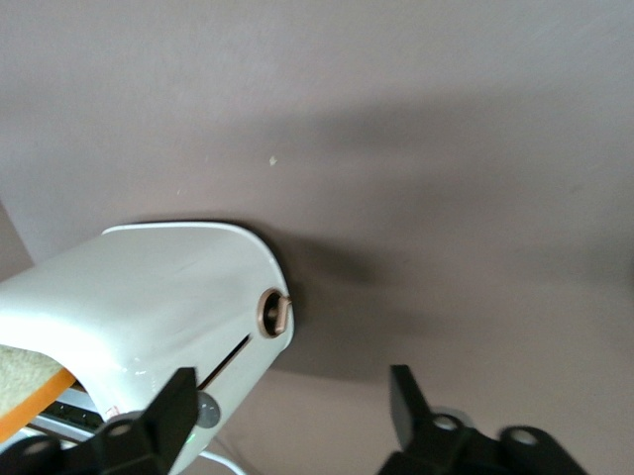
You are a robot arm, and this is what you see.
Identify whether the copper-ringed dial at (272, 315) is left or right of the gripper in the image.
The answer is left.
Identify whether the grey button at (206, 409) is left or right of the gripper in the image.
The answer is left.
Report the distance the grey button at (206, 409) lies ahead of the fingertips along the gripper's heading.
5.1 cm ahead.
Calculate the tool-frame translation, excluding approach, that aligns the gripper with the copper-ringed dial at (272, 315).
It's 2.9 cm left and 2.6 cm down in the gripper's frame.
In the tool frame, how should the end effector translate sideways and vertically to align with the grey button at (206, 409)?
To center the grey button at (206, 409) on the tool axis, the gripper moves 5.5 cm left and 5.0 cm down.
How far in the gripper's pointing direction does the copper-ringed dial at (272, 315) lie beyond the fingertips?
14.5 cm more.
